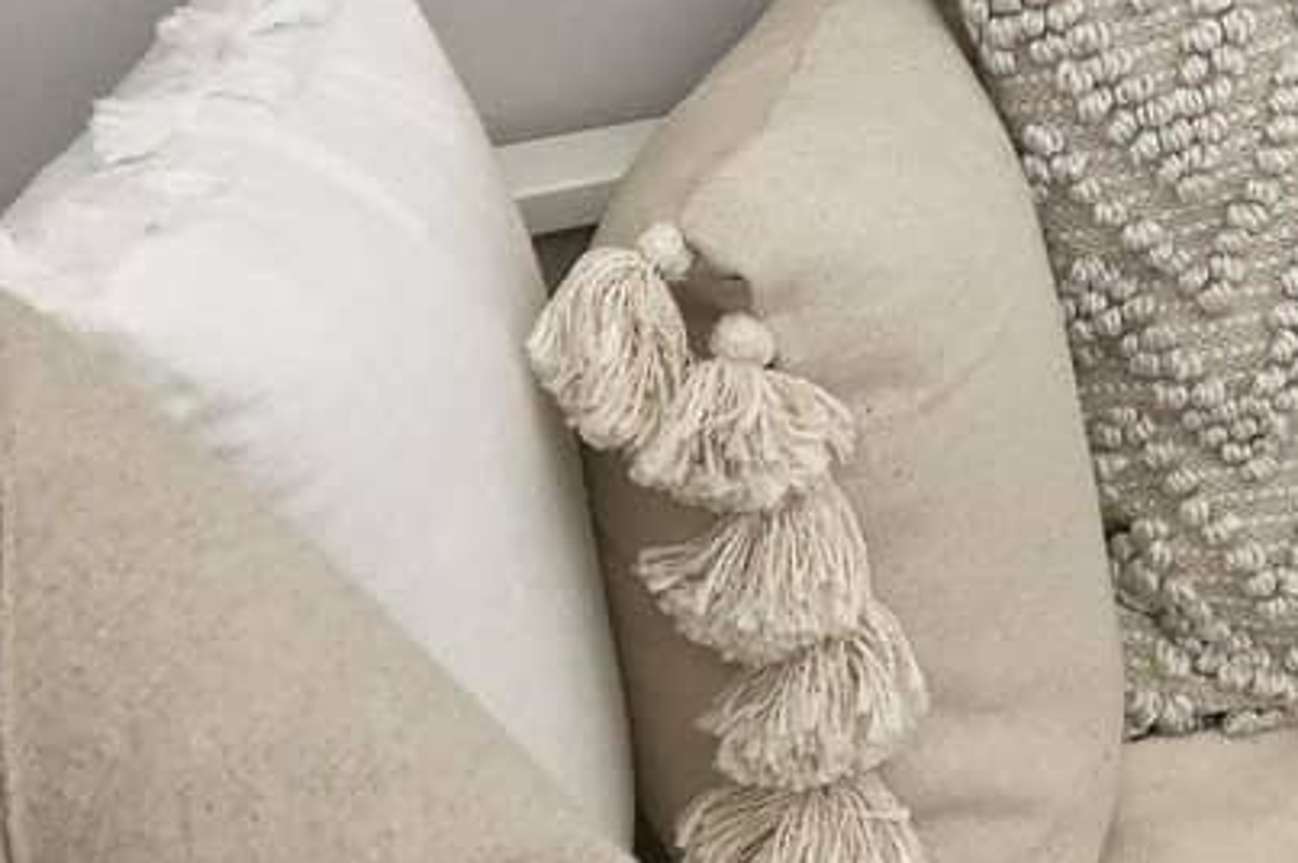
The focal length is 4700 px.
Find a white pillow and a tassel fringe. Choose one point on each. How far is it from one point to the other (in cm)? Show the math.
White pillow: pixel (336, 313), depth: about 167.7 cm
Tassel fringe: pixel (813, 748), depth: about 177.6 cm
Offset across the image: about 22.9 cm
Depth offset = 177.6 - 167.7 = 9.9 cm
Total distance = sqrt(offset across the image^2 + depth offset^2) = sqrt(22.9^2 + 9.9^2) = 24.9 cm
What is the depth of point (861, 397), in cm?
180.8
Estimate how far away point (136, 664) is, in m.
1.441
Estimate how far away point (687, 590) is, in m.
1.770
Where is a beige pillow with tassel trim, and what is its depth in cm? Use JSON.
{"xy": [861, 568], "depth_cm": 178.3}
